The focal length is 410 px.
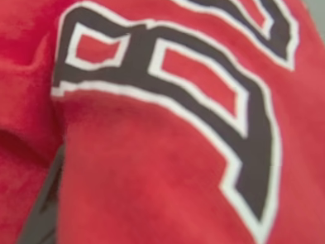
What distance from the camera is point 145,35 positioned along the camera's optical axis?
0.280 feet

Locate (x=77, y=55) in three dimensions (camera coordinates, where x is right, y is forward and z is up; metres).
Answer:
(-0.018, 0.084, 0.014)

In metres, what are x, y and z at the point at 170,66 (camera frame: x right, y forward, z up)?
(0.001, 0.080, 0.011)

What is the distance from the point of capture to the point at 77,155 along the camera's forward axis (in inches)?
2.87

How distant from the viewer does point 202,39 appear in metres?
0.088

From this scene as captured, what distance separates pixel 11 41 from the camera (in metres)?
0.093

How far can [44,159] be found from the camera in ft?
0.300

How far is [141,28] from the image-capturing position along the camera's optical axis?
87 mm

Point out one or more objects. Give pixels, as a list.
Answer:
- lettered red jersey (176, 169)

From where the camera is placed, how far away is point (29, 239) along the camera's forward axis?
2.68 inches

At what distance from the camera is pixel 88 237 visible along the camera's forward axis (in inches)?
2.50
